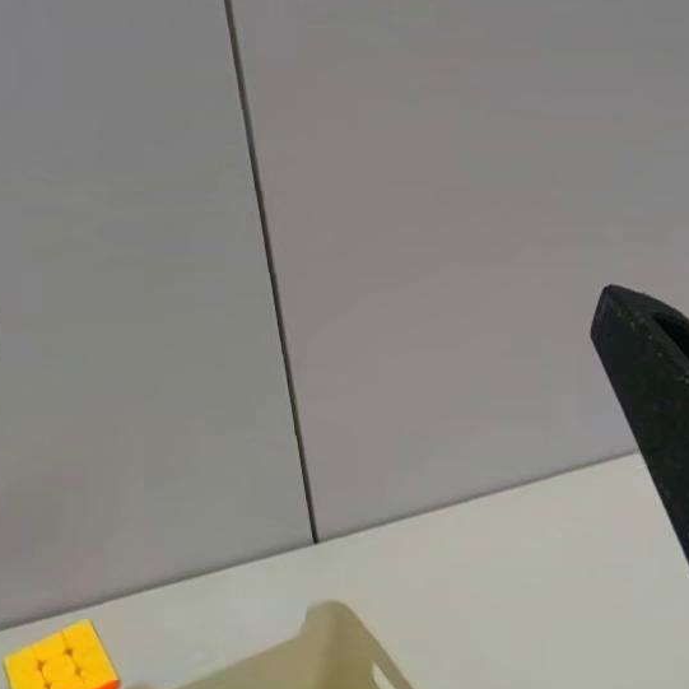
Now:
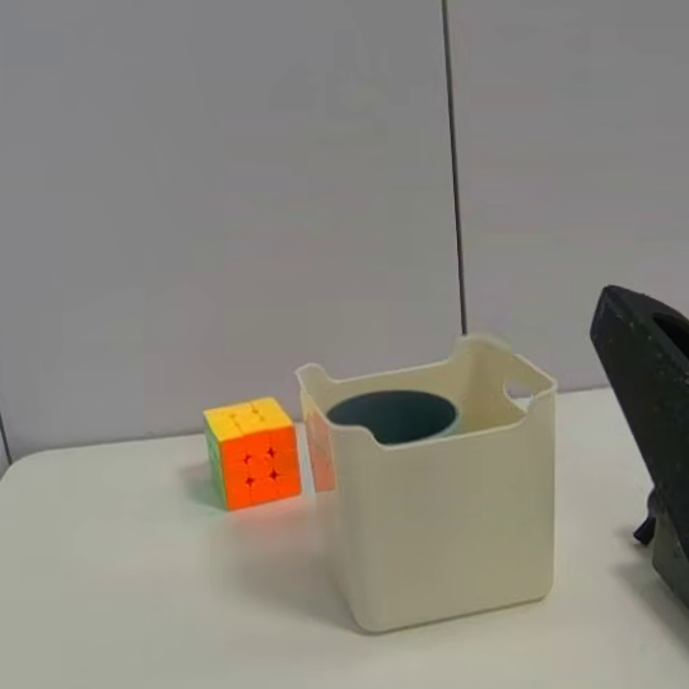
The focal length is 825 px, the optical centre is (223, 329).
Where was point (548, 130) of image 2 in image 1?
[378, 246]
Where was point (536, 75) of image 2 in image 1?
[360, 186]
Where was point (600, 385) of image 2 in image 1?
[454, 499]
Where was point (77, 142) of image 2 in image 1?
out of view
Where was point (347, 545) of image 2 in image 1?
out of view
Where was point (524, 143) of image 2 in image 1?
[352, 263]
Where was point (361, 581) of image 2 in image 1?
out of view
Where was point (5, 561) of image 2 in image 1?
out of view
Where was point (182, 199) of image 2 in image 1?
out of view
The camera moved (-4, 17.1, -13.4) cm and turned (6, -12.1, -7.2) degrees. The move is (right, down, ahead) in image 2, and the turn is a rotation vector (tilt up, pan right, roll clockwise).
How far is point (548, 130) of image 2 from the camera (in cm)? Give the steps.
Same point in image 1: (378, 246)
Lens distortion: small
Without the rotation = (378, 246) rotated by (-6, 12.1, 7.2) degrees = (572, 363)
Parallax in y = 363 - 130 = 233 px
Pixels from centre = 363 - 329 = 34 px
Depth = (focal length * move down - pixels from centre * move ahead) / parallax = (825 * 17.1 - 34 * (-13.4)) / 233 = (14107.5 - (-455.6)) / 233 = 14563.1 / 233 = 62.5 cm
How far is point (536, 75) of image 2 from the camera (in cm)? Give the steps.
Same point in image 1: (360, 186)
Lens distortion: small
Without the rotation = (360, 186) rotated by (-6, 12.1, 7.2) degrees = (558, 298)
Parallax in y = 298 - 75 = 223 px
Pixels from centre = 298 - 329 = -31 px
Depth = (focal length * move down - pixels from centre * move ahead) / parallax = (825 * 17.1 - (-31) * (-13.4)) / 223 = (14107.5 - 415.4) / 223 = 13692.1 / 223 = 61.4 cm
